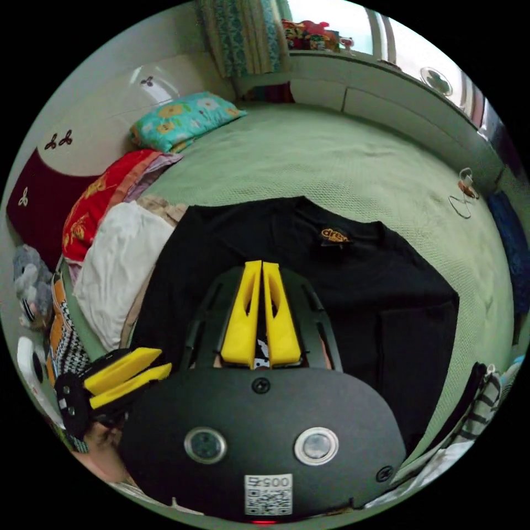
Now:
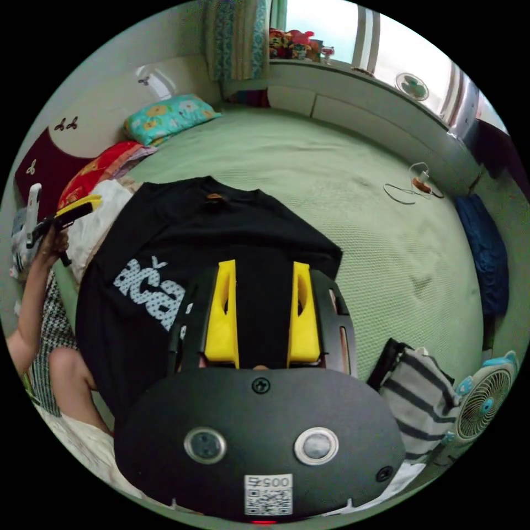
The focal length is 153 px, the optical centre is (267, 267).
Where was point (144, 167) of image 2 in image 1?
[174, 180]
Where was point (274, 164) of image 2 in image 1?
[360, 178]
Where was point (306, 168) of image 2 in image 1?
[390, 183]
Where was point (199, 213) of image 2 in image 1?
[316, 262]
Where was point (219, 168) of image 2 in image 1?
[299, 181]
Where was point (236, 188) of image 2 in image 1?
[343, 216]
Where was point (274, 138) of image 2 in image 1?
[332, 139]
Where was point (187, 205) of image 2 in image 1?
[289, 247]
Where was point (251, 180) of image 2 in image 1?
[352, 202]
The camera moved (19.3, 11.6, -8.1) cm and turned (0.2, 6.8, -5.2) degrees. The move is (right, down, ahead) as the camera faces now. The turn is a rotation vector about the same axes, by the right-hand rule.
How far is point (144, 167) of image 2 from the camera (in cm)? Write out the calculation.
Same point in image 1: (174, 180)
Lens distortion: too large to triangulate
Depth by eye ≈ 44.8 cm
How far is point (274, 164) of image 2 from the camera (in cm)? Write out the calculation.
Same point in image 1: (360, 178)
Lens distortion: too large to triangulate
Depth by eye ≈ 41.5 cm
